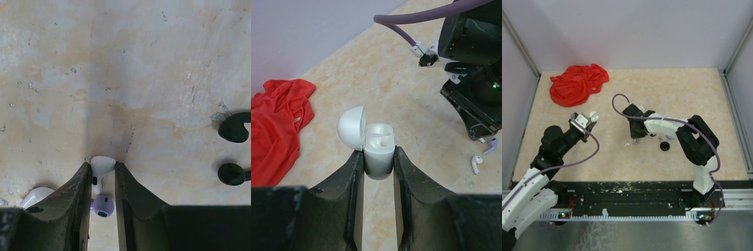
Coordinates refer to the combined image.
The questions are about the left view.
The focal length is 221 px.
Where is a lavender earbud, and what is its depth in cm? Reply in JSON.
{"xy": [102, 206], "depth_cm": 15.3}
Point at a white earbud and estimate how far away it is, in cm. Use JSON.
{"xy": [101, 166], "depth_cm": 14.6}
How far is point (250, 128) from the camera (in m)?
0.132
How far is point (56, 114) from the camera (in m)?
0.138
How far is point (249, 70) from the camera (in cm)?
11.8
